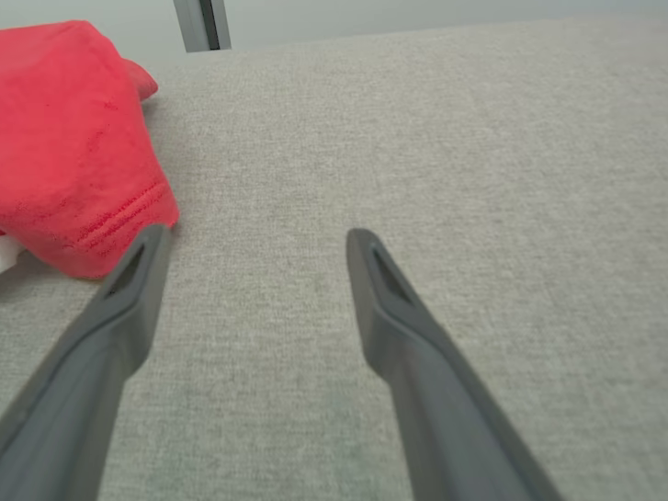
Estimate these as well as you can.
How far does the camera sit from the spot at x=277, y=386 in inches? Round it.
6
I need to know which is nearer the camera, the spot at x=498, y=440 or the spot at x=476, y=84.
spot at x=498, y=440
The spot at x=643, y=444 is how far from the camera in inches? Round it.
5
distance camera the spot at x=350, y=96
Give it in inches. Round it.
11
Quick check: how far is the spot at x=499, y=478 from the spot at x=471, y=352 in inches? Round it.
4
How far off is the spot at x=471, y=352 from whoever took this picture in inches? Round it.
6
